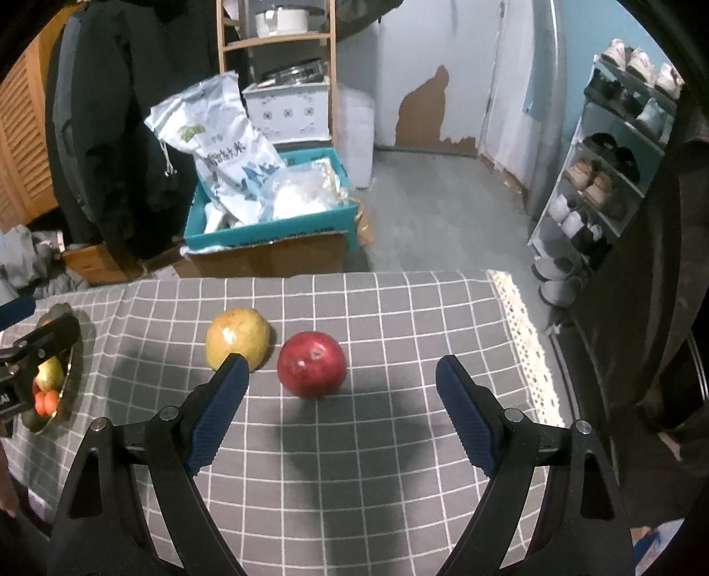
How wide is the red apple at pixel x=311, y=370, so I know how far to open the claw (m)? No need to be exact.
0.07m
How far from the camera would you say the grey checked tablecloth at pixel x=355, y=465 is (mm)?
237mm
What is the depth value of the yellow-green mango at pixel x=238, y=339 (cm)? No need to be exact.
26cm
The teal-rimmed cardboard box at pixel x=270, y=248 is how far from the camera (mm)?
530mm
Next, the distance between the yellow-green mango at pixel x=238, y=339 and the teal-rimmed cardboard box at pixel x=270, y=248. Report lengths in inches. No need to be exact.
12in
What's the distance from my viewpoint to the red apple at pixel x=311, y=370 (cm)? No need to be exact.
25cm
